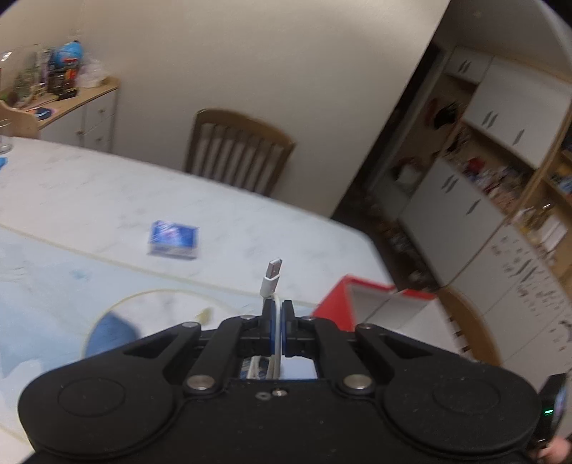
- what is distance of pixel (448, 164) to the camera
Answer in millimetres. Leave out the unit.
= 2072
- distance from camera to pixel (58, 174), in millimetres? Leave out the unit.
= 408
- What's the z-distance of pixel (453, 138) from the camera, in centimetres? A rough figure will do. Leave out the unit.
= 203
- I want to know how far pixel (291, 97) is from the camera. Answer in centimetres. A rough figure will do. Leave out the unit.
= 107
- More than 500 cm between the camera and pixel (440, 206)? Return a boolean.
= False
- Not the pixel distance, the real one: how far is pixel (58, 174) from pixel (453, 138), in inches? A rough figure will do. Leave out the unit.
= 111
